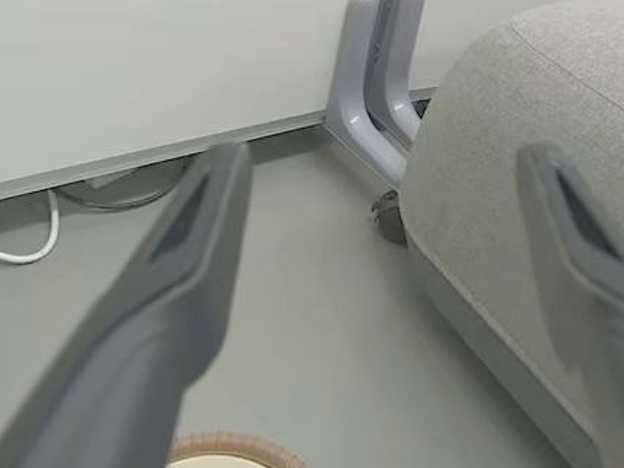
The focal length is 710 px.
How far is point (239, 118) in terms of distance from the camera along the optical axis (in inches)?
31.96

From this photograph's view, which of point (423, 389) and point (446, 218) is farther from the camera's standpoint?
point (423, 389)

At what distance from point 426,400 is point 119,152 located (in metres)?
0.393

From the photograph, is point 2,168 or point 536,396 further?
point 2,168

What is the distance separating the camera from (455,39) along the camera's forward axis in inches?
36.45

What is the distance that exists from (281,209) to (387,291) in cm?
16.8

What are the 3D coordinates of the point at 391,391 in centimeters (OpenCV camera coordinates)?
(7.5, 14.5, 69.1)

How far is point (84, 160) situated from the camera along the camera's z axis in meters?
0.736

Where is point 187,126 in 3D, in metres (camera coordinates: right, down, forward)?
(-0.134, -0.117, 0.777)

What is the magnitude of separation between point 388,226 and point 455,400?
0.224m

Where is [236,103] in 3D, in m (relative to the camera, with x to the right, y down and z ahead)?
(-0.084, -0.146, 0.794)

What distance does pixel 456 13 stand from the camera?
895mm

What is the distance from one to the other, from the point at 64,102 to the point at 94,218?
165mm

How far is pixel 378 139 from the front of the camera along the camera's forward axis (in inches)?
33.71

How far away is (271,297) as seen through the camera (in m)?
0.755

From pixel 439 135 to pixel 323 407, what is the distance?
0.264m

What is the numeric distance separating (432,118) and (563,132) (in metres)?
0.157

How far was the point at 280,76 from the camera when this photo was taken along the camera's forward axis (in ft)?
2.626

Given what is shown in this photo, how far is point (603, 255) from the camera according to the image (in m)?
0.078

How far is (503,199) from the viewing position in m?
0.547
